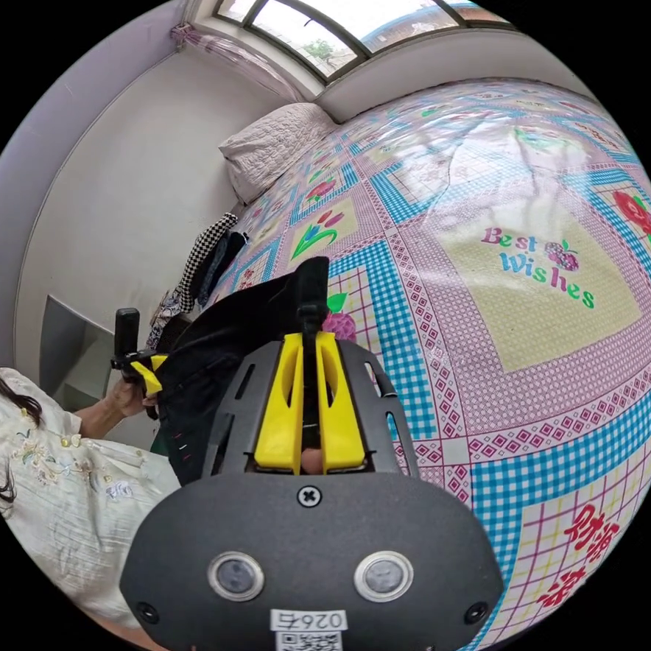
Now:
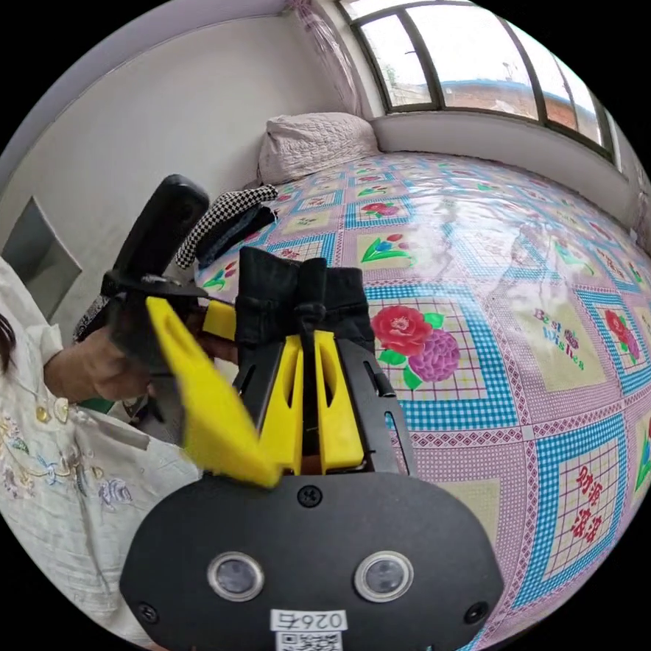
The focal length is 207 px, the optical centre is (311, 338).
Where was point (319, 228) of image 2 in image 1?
[271, 236]
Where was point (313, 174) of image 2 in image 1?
[282, 175]
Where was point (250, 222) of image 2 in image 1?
[225, 251]
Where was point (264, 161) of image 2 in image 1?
[235, 183]
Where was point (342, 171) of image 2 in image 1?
[303, 162]
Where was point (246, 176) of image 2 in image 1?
[228, 202]
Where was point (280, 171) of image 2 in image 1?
[251, 186]
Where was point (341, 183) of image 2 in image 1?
[299, 175]
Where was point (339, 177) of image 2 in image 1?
[300, 169]
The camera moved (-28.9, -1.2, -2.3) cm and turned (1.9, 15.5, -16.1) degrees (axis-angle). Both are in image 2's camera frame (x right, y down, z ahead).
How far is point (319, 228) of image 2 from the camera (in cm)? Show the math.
Same point in image 1: (271, 236)
Lens distortion: too large to triangulate
Depth ≈ 73.6 cm
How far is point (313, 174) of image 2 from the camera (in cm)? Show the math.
Same point in image 1: (282, 175)
Lens distortion: too large to triangulate
Depth ≈ 160.3 cm
